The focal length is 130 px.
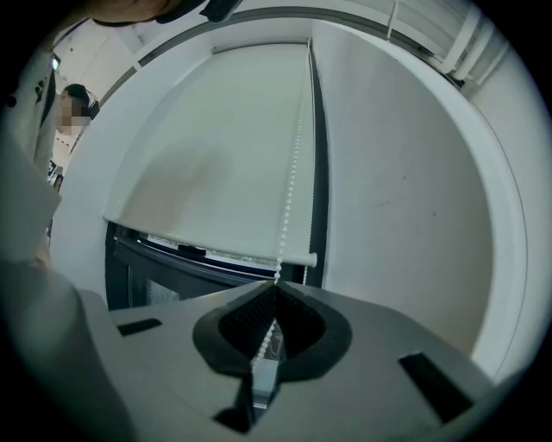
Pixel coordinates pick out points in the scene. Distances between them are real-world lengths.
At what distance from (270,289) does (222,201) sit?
0.629 feet

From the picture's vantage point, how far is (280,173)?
237 mm

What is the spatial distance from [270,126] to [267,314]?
34.0 centimetres

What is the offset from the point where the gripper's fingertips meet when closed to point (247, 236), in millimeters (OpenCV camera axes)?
(-42, -23, 110)

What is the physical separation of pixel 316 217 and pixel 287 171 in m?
0.105

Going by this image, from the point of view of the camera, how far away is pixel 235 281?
26.3 cm

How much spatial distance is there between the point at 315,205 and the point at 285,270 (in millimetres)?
144

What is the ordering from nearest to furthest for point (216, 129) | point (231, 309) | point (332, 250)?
point (231, 309), point (332, 250), point (216, 129)

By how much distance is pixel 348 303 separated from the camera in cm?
6.4

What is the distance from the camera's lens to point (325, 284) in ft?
0.677

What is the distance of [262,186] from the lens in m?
0.234

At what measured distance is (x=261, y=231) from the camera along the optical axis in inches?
8.56

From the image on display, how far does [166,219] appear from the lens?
233 millimetres

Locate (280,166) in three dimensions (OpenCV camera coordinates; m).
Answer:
(0.007, -0.102, 0.240)

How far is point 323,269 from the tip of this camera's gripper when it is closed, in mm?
153

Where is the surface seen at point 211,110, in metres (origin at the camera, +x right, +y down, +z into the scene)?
(-0.191, -0.319, 0.291)

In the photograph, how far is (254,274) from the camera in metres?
0.290

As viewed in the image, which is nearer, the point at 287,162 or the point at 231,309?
the point at 231,309

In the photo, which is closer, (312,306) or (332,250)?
(312,306)

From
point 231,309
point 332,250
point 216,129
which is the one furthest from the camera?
point 216,129

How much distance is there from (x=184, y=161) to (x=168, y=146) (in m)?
0.109

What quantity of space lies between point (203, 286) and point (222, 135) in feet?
1.208

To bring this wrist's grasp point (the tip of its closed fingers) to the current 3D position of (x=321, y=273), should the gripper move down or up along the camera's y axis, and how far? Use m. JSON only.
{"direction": "down", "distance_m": 0.045}

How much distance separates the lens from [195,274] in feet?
0.909

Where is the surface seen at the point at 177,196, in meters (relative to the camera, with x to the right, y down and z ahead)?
(-0.219, -0.050, 0.243)

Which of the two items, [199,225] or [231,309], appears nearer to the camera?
[231,309]

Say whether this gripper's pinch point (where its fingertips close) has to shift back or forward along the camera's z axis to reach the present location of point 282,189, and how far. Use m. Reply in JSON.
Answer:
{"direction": "forward", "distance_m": 0.125}
